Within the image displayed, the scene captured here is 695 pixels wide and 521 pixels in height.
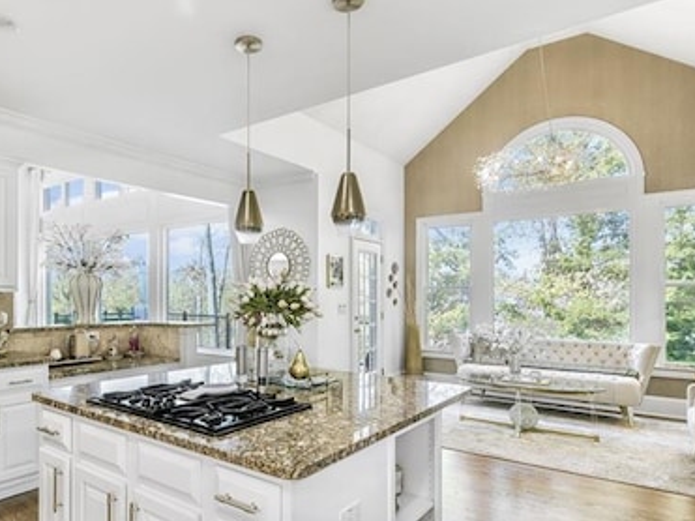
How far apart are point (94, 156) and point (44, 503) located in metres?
2.84

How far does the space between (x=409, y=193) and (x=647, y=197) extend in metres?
2.87

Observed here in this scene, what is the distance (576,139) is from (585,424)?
3571 mm

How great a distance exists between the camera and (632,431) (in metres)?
5.64

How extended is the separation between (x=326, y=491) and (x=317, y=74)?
252 cm

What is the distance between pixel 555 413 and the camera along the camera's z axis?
6.33 meters

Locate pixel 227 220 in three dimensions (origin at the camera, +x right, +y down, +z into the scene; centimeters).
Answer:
(-144, -47, 595)

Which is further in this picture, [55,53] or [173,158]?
[173,158]

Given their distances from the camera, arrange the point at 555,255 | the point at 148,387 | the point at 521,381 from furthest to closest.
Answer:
the point at 555,255, the point at 521,381, the point at 148,387

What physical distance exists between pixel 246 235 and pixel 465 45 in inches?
61.7

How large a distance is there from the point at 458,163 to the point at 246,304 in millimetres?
5962

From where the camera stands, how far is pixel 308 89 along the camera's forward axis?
11.4 feet

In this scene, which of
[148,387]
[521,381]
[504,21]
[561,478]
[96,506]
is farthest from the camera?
[521,381]

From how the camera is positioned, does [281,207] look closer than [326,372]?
No

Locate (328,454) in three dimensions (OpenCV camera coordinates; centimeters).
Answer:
(-6, 58, 150)

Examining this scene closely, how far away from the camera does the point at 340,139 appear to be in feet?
19.5

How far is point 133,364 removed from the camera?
4000 millimetres

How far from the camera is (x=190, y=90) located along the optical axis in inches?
130

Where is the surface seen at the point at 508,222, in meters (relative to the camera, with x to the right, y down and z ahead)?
(2.09, -0.48, 7.59)

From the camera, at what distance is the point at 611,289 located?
7.01m

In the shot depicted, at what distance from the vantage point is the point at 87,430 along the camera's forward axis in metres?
1.90

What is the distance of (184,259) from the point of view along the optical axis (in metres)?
6.62

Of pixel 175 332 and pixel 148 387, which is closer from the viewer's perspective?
pixel 148 387
